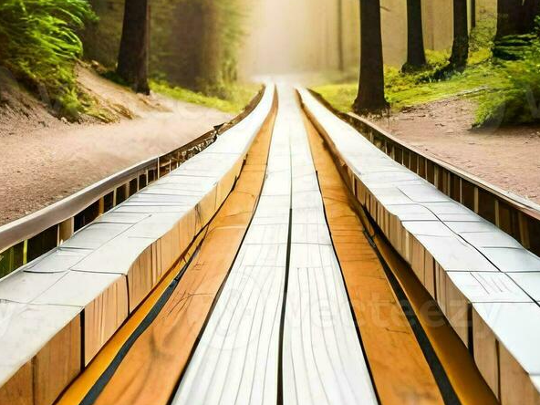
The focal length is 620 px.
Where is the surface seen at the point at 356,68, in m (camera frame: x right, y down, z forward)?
(5.88, -9.14, 40.92)

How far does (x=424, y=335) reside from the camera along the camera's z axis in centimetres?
213

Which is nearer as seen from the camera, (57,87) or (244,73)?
(57,87)

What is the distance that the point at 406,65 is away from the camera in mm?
17091

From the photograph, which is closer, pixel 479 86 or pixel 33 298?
pixel 33 298

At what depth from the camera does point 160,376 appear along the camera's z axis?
1781 millimetres

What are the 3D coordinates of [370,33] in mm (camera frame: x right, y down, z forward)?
(1985, -3335, 11750)

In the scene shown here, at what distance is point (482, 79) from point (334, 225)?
7.65 meters

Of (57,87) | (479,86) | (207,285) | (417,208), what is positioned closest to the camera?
(207,285)

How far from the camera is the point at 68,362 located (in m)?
1.68

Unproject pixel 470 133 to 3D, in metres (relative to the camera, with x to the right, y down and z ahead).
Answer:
(2.65, -0.93, 8.03)

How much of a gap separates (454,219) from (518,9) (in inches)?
358

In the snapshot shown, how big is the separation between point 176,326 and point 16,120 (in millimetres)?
5205

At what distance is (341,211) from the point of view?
437 centimetres

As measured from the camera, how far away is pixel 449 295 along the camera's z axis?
2059mm

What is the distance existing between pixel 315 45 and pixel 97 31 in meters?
46.6

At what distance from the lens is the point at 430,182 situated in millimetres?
4451

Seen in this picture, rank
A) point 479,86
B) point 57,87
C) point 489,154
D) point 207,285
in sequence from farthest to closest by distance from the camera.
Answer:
point 479,86
point 57,87
point 489,154
point 207,285

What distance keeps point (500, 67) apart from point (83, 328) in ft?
28.7

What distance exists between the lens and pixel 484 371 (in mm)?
1699

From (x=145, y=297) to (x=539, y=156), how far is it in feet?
15.8

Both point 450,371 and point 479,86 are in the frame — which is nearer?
point 450,371

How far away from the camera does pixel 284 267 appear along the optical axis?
9.45 feet
